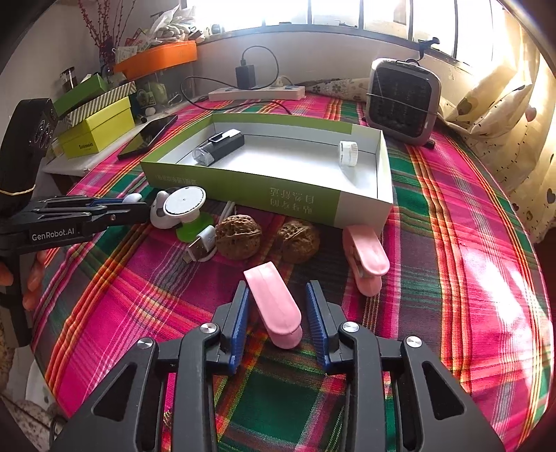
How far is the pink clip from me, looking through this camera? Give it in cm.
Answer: Approximately 10.0 centimetres.
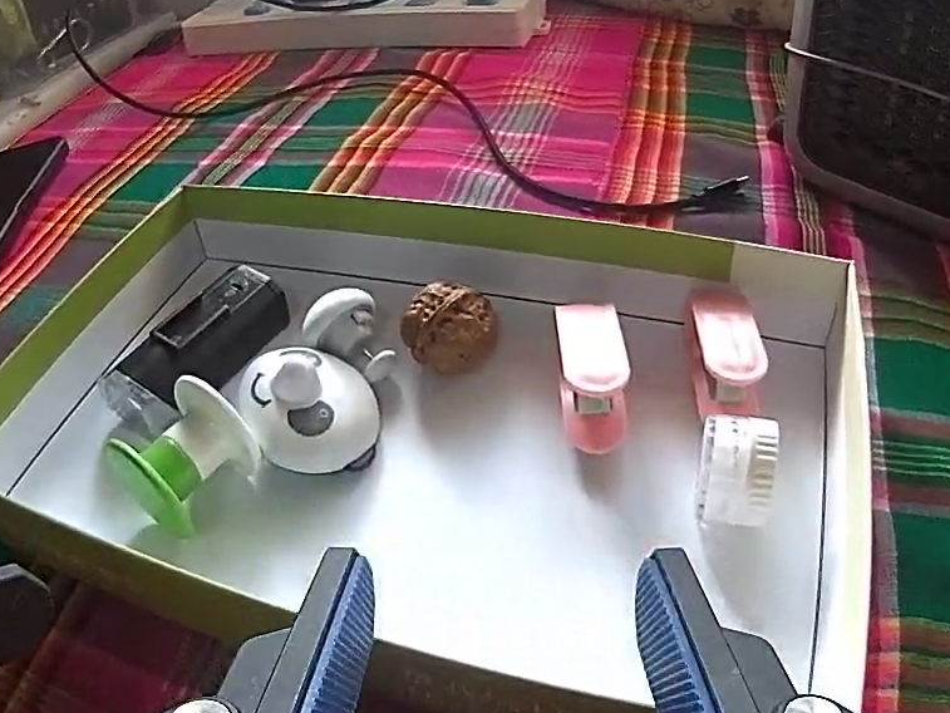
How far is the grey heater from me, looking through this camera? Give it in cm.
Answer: Approximately 23.8 centimetres.
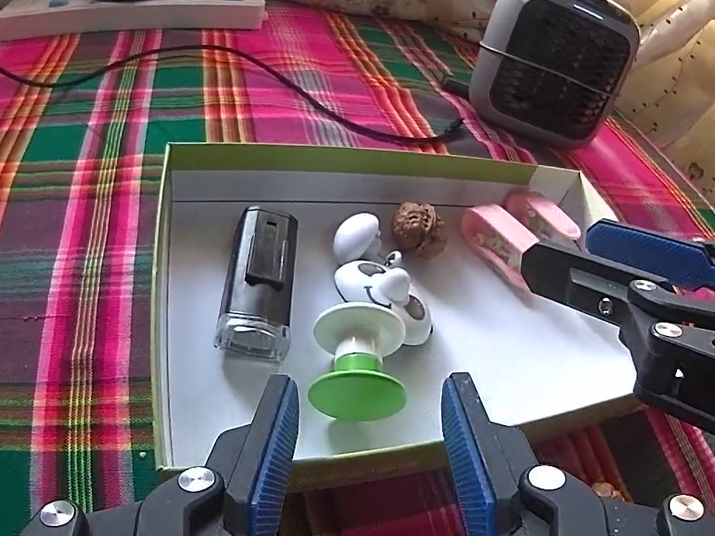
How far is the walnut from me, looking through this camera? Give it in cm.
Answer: Approximately 22.0 centimetres.
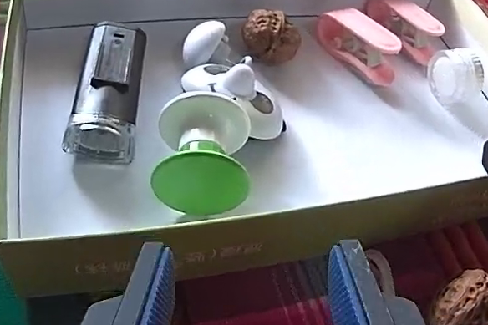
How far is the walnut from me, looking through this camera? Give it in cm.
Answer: Approximately 23.5 centimetres.
